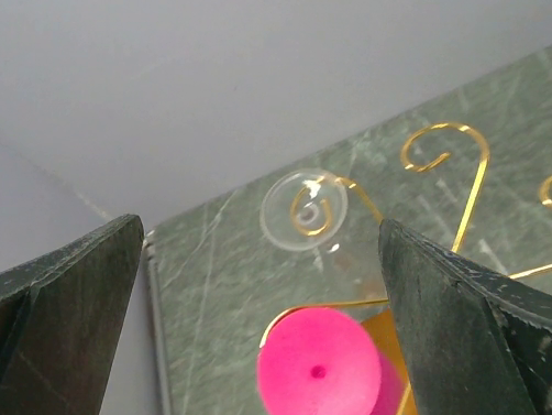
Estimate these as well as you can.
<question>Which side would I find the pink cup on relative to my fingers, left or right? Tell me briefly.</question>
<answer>The side of the gripper that the pink cup is on is the right.</answer>
